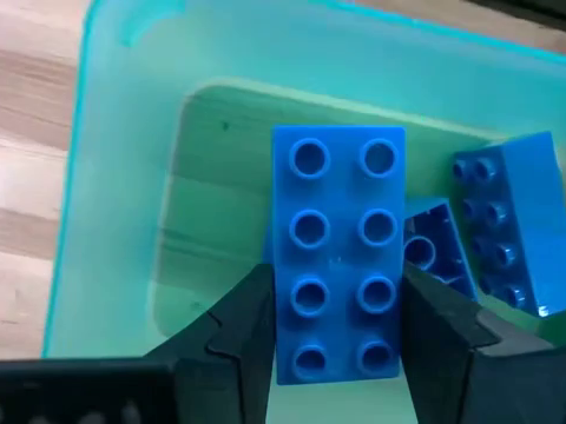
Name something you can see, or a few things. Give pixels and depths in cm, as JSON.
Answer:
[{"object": "green tray", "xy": [113, 153], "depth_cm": 14.8}, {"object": "blue block", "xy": [337, 254], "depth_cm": 8.9}]

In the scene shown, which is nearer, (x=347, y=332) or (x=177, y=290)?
(x=347, y=332)

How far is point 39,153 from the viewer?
155mm

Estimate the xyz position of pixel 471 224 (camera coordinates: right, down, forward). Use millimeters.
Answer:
(79, 5, 157)

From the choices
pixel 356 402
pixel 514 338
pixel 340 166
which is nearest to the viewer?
pixel 514 338

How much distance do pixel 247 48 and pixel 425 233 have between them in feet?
0.340

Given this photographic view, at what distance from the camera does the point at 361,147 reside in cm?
8.8

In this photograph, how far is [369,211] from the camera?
87mm

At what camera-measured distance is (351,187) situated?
89 mm

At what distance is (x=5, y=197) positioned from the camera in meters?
0.155

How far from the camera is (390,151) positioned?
8.8 cm

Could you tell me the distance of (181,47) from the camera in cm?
15.4

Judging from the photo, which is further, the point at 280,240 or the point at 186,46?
the point at 186,46

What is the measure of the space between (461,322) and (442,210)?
0.086m

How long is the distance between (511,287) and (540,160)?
1.87 inches

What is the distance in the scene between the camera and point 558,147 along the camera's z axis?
16.2 centimetres

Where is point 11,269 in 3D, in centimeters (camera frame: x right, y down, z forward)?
(-11.0, 2.3, 15.7)

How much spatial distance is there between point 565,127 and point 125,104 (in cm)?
18.0
